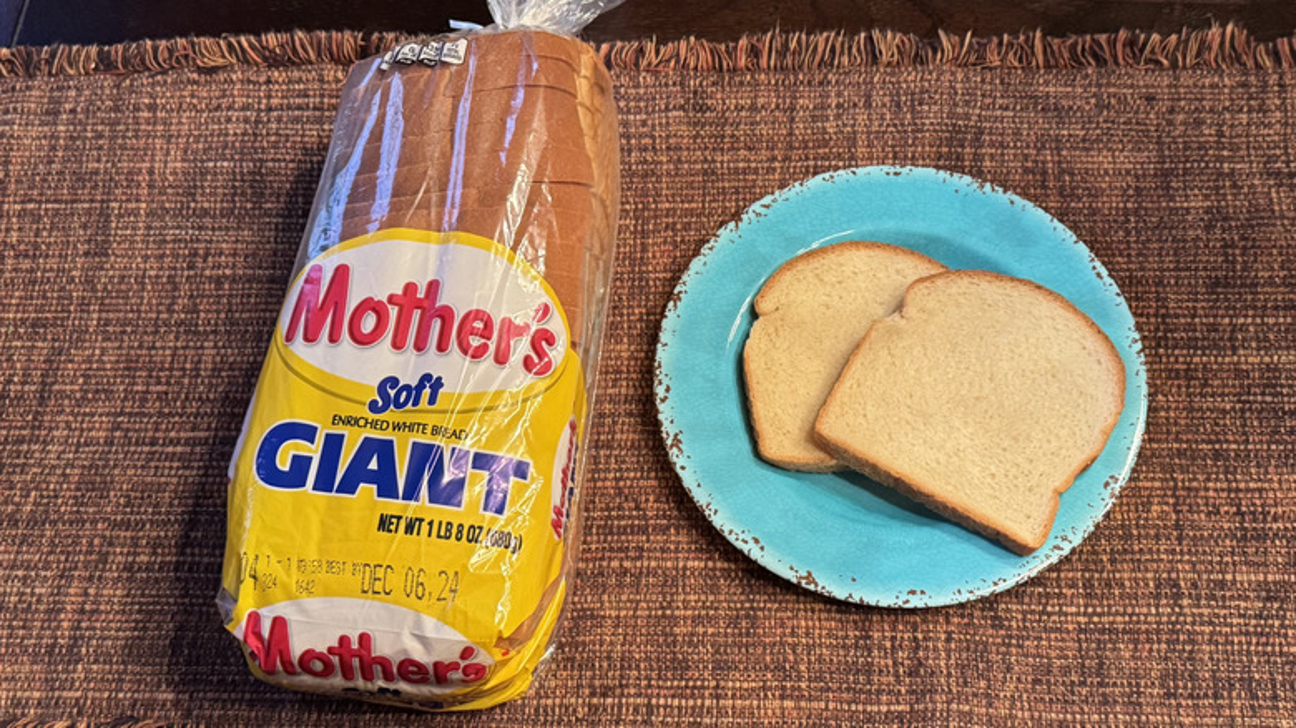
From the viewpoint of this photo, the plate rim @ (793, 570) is 19.0 inches away.
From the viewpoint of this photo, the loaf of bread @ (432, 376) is 16.7 inches away.
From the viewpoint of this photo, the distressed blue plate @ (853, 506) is 19.7 inches away.
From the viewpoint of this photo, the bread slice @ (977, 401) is 19.6 inches away.
